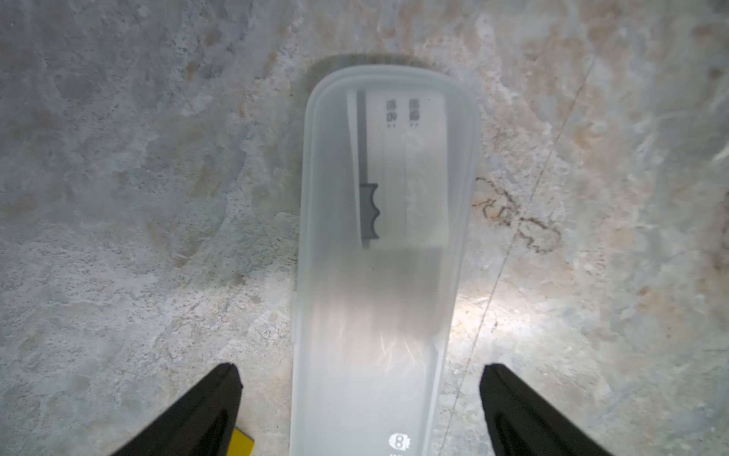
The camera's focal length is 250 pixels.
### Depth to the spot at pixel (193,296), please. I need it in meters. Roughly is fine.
About 0.15 meters

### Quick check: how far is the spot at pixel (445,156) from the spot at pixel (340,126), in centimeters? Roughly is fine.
About 5 centimeters

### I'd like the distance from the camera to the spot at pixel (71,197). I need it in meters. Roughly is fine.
About 0.14 meters

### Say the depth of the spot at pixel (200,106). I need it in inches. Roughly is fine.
About 5 inches

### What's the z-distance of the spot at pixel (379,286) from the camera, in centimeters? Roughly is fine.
About 13 centimeters

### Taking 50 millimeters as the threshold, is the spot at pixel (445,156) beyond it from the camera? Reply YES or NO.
YES

